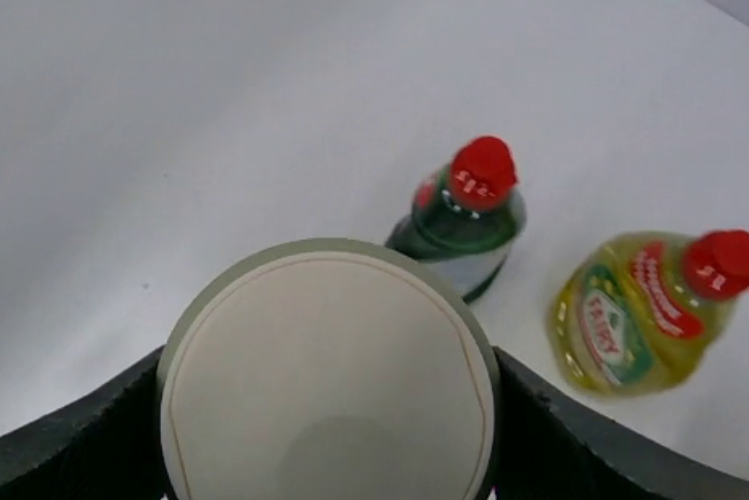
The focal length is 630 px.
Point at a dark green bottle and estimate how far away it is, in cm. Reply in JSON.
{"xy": [463, 216], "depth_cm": 30.0}
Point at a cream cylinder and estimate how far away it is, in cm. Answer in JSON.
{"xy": [328, 393], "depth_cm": 10.4}
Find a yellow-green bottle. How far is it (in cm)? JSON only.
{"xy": [650, 315], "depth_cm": 30.9}
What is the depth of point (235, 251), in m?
0.482
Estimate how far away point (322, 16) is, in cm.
53.9
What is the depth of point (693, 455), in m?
0.424
